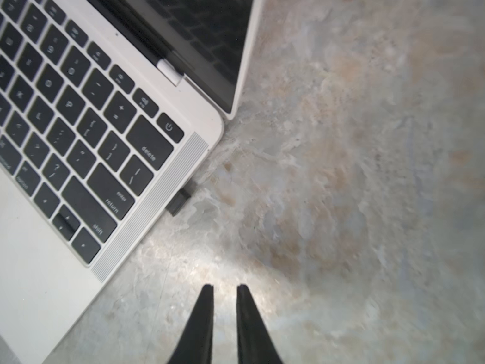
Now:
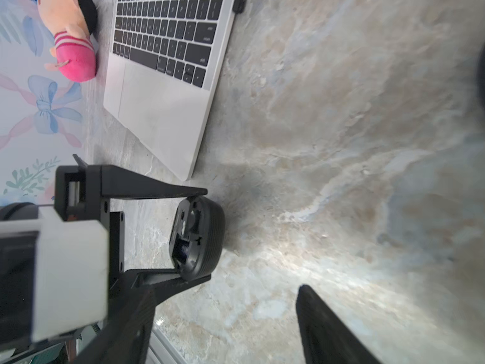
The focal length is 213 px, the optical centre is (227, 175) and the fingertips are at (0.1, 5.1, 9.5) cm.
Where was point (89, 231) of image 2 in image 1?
out of view
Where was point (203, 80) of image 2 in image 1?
[92, 258]
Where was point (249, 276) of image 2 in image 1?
out of view
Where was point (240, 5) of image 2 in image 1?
[177, 206]
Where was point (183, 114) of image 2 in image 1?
[48, 281]
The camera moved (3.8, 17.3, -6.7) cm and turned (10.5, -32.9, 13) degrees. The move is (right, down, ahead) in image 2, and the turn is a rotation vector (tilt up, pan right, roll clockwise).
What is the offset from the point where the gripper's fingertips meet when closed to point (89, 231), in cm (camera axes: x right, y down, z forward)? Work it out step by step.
Same point in image 1: out of view, so can't triangulate
Estimated depth ≈ 7.5 cm
Right of the camera = (x - centre x) × depth / focal length = (89 - 227) × 7.5 / 213 = -4.9 cm
Down from the camera = (y - centre y) × depth / focal length = (231 - 175) × 7.5 / 213 = 2.0 cm
Offset = (right, down, depth) - fingertips = (-4.9, 2.0, 7.5) - (0.1, 5.1, 9.5) = (-5.0, -3.1, -2.0) cm
Is that point where the fingertips would close? no
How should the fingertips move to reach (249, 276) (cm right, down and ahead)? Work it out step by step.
Same point in image 1: out of view, so can't triangulate
Estimated depth ≈ 18.9 cm
Right of the camera ≈ 2.0 cm
Down from the camera ≈ 8.4 cm
Offset = (right, down, depth) - fingertips = (2.0, 8.4, 18.9) - (0.1, 5.1, 9.5) = (1.9, 3.3, 9.4) cm
Is that point where the fingertips would close? no
